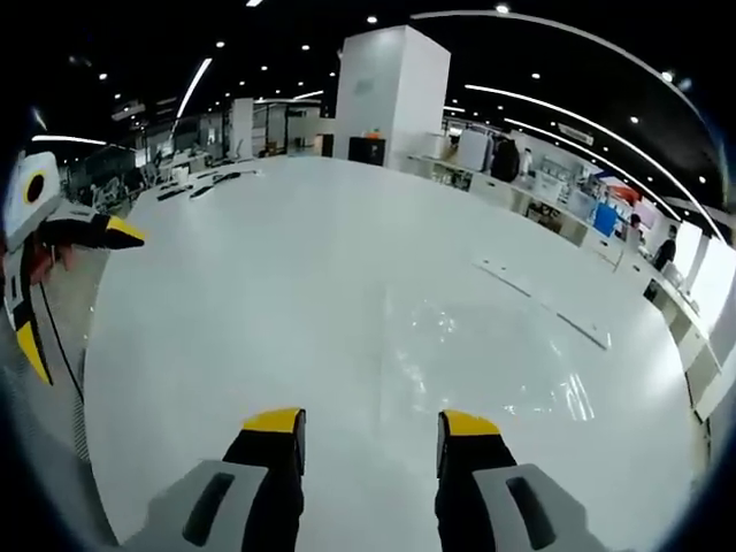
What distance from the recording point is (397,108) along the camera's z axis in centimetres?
202.8

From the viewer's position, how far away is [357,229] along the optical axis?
18.00 inches

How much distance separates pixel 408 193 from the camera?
2.514 ft

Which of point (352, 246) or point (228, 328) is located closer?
point (228, 328)

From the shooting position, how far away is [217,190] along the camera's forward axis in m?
0.668

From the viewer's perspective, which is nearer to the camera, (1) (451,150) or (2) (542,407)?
(2) (542,407)

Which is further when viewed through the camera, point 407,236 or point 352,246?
point 407,236

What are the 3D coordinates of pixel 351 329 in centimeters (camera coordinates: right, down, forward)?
(-1.8, 3.5, 25.0)

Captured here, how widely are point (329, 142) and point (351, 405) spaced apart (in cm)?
345.8

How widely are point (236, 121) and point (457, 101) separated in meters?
5.477

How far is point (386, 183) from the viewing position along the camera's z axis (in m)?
0.859

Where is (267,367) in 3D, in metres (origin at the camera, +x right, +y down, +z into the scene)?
(-0.091, 0.064, 0.199)

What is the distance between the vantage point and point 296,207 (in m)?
0.536

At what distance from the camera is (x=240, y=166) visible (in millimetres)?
1119

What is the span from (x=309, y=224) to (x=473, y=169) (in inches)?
88.58

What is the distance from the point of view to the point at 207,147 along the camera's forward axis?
13.974 ft

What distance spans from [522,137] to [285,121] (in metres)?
6.049
